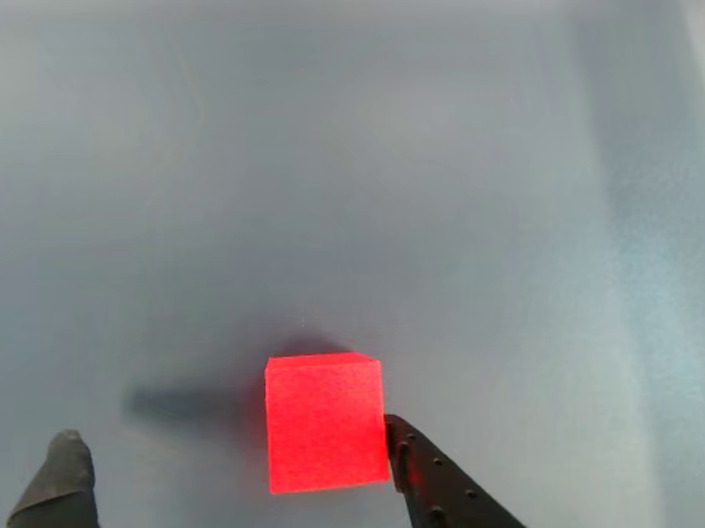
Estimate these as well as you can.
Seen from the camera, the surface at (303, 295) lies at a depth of 14.3cm.
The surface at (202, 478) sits 12.6cm from the camera.
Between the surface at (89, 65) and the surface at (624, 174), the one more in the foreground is the surface at (89, 65).
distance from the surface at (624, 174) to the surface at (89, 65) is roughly 23.5cm
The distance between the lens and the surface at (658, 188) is 18.2cm.
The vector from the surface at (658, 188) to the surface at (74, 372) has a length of 25.8cm.
